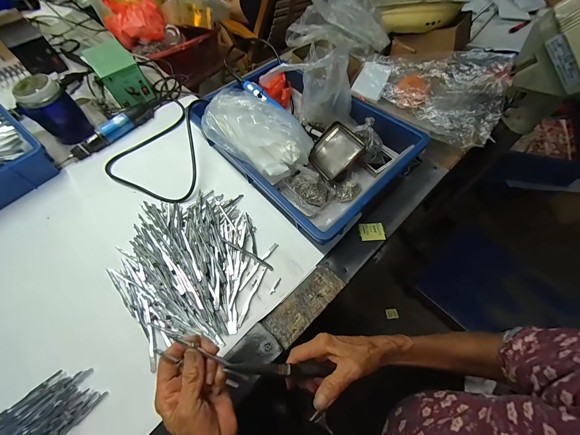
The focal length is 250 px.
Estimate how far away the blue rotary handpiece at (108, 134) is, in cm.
59.2
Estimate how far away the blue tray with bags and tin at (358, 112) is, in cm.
49.4
